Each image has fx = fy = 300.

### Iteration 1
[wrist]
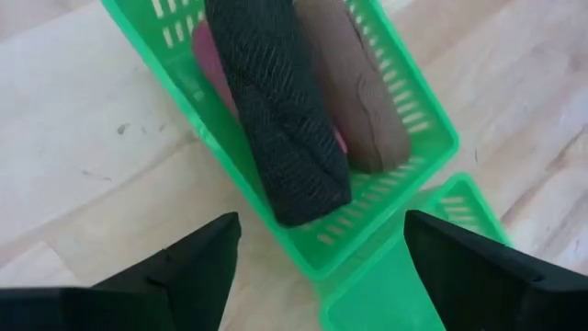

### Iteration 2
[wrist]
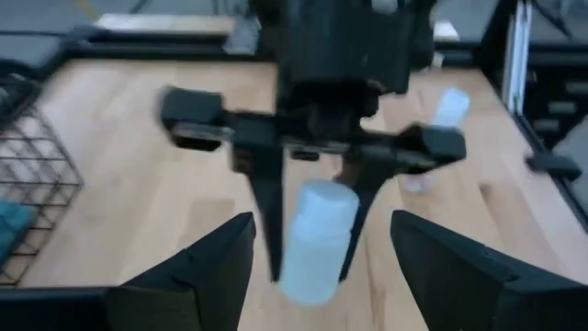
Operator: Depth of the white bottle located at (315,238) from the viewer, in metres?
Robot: 0.145 m
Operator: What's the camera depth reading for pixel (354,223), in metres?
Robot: 0.171 m
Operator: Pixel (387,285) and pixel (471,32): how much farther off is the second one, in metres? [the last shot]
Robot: 0.290 m
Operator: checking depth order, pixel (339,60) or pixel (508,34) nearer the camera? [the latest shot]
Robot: pixel (339,60)
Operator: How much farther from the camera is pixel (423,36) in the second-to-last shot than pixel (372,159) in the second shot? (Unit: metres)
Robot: 0.066 m
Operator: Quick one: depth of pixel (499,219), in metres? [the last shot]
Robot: 0.319 m
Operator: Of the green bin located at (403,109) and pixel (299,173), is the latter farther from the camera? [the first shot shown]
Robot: no
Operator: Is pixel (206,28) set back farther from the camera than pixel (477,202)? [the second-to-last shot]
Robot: no
